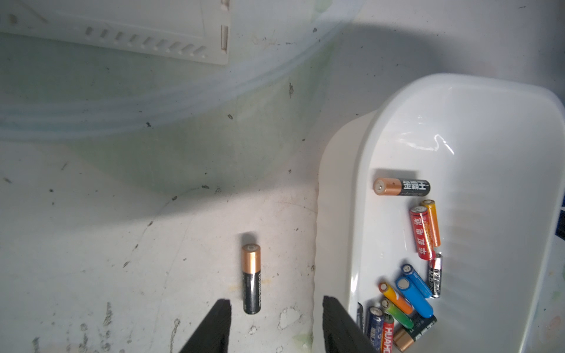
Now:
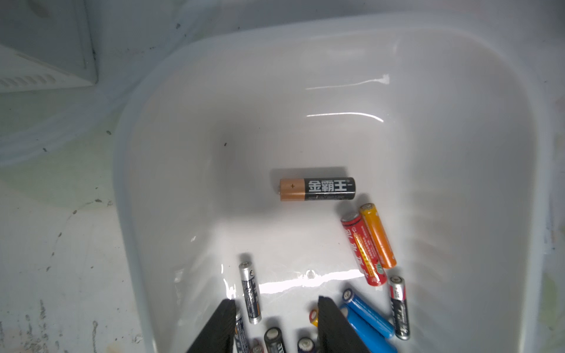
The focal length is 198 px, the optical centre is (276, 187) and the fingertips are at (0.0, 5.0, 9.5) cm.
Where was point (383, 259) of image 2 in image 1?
[434, 240]
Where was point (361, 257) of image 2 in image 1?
[424, 239]
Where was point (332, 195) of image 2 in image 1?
[416, 192]
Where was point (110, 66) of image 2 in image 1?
[245, 51]
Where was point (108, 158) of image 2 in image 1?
[225, 143]
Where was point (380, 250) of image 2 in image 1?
[433, 233]
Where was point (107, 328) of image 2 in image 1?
[190, 325]
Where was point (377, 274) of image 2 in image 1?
[431, 251]
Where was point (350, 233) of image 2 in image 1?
[419, 221]
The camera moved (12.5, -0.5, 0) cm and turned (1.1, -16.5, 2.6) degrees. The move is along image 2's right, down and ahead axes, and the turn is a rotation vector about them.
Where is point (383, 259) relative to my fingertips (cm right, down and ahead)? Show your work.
Match in image 1: (434, 240)
Lens distortion: small
Without the rotation = (434, 240) rotated by (-1.1, 16.5, -2.6) degrees = (565, 253)
Shift in x = 565 - 383 = 182 px
Pixels from centre = 565 - 276 = 289 px
Depth = (focal length * move right - pixels from centre * move ahead) / shift = (198 * 12.5 - 289 * 0) / 182 = (2475 - 0) / 182 = 2475 / 182 = 13.6 cm
Right of the camera ≈ 7.4 cm
Down from the camera ≈ 4.6 cm
Offset = (right, down, depth) - fingertips = (7.4, 4.6, 13.6) - (0.0, 5.0, 9.5) = (7.4, -0.4, 4.1) cm
Is that point where the fingertips would close? no
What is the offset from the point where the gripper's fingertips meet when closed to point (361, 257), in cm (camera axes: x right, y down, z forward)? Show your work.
Match in image 1: (424, 239)
Lens distortion: small
Without the rotation = (424, 239) rotated by (-1.1, 16.5, -2.6) degrees = (547, 251)
Shift in x = 547 - 361 = 186 px
Pixels from centre = 547 - 276 = 271 px
Depth = (focal length * move right - pixels from centre * move ahead) / shift = (198 * 12.5 - 271 * 0) / 186 = (2475 - 0) / 186 = 2475 / 186 = 13.3 cm
Right of the camera ≈ 5.7 cm
Down from the camera ≈ 4.3 cm
Offset = (right, down, depth) - fingertips = (5.7, 4.3, 13.3) - (0.0, 5.0, 9.5) = (5.7, -0.7, 3.8) cm
Is that point where the fingertips would close? no
